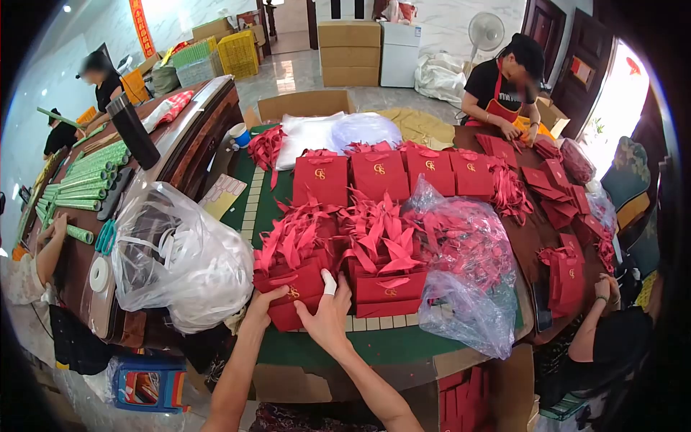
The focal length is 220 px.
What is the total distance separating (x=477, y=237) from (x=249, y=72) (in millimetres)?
2795

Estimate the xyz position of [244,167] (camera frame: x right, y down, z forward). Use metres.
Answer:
(-0.322, -0.166, 0.726)

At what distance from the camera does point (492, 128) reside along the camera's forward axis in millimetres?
806

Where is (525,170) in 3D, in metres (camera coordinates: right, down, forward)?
(0.825, -0.190, 0.689)

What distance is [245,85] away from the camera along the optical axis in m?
2.038

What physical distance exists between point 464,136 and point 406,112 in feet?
0.923

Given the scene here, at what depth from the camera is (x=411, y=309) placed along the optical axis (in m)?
0.450

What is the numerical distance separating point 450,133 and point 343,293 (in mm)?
775

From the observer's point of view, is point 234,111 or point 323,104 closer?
point 234,111

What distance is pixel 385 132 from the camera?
0.734 metres

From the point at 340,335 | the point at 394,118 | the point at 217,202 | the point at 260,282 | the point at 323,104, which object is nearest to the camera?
the point at 340,335

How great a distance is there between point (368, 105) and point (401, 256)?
1.774 m

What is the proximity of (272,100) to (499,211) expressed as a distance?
1285 mm

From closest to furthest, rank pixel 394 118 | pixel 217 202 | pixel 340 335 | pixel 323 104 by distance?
1. pixel 340 335
2. pixel 217 202
3. pixel 394 118
4. pixel 323 104

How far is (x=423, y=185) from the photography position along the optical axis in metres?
0.520

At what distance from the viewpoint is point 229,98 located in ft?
2.256

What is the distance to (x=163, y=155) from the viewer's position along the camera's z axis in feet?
1.387

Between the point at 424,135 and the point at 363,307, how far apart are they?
0.668m

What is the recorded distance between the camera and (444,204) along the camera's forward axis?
46.2 cm

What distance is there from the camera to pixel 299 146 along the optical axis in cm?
72.2

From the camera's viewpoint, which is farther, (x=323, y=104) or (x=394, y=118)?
(x=323, y=104)

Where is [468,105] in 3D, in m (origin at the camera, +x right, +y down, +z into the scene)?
(0.626, -0.511, 0.818)

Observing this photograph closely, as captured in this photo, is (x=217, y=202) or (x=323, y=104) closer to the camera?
(x=217, y=202)
